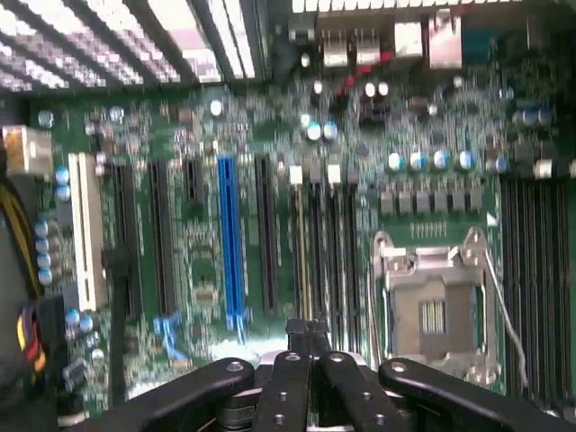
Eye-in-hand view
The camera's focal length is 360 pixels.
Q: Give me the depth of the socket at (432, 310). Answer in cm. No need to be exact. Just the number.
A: 21
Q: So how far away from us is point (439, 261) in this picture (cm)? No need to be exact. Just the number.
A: 21
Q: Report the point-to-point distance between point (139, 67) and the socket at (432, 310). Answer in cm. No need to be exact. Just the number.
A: 21
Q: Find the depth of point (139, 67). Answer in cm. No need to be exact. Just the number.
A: 18
